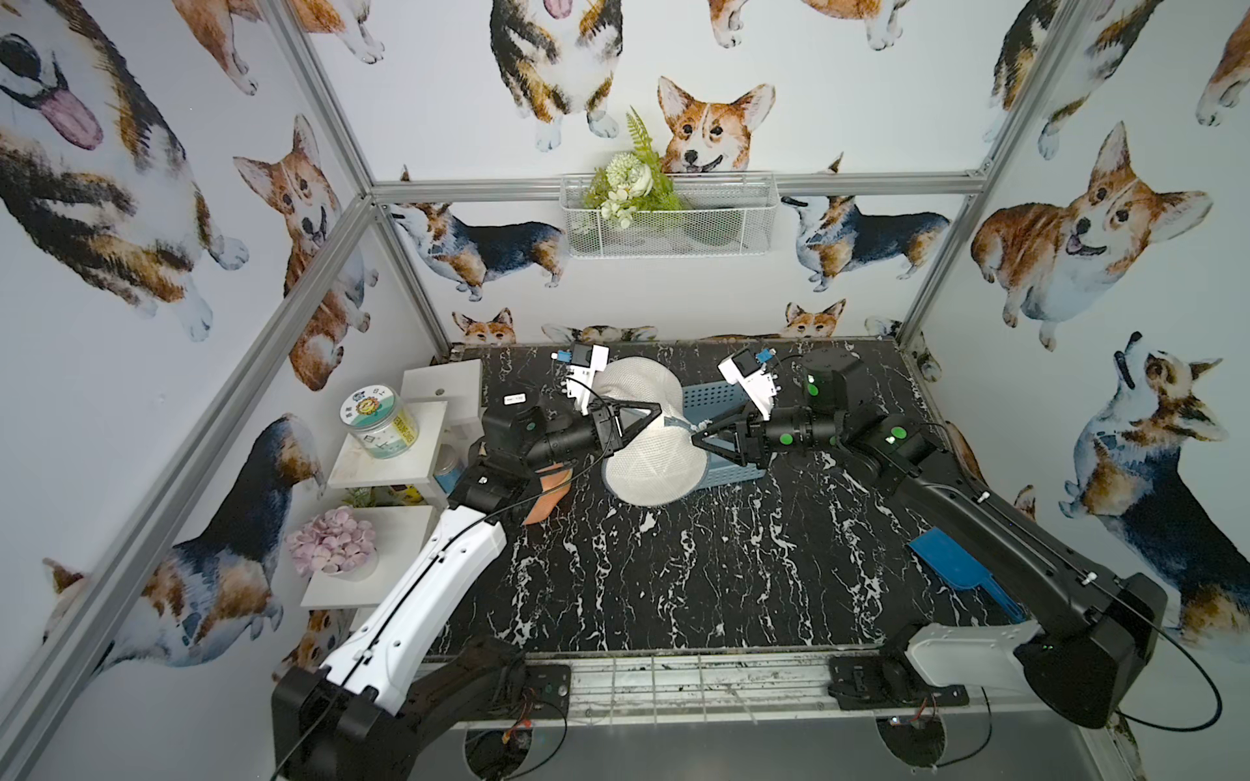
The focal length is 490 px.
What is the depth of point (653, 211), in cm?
84.9
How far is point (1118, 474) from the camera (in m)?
0.716
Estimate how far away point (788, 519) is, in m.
0.937
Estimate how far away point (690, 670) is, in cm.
78.3
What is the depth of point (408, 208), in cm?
98.0
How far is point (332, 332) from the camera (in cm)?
83.7
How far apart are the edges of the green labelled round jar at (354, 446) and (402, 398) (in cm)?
9.9
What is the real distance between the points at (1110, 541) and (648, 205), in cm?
88.8
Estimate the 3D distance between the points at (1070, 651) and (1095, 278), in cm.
61.4
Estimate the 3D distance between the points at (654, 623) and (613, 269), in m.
0.736
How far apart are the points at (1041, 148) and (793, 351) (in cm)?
59.9
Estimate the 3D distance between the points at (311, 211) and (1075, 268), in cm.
124.2
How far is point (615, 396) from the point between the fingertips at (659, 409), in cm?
6.3
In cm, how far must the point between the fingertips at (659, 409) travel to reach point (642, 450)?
6.5
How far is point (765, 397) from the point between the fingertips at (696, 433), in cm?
11.1
